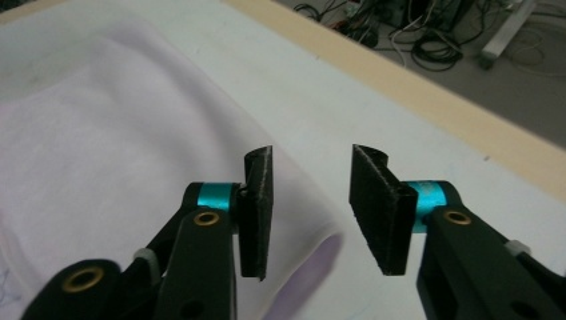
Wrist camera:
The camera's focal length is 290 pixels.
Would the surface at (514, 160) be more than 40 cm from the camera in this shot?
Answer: No.
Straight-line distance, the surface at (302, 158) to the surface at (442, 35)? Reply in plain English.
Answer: My estimate is 151 cm.
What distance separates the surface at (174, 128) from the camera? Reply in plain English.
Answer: 28 cm from the camera.
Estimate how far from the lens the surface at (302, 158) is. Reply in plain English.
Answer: The surface at (302, 158) sits about 26 cm away.
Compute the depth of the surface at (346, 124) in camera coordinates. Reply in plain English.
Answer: 28 cm, roughly.
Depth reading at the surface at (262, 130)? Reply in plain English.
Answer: Close to 27 cm.
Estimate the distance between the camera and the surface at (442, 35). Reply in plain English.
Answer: I'd say 141 cm.
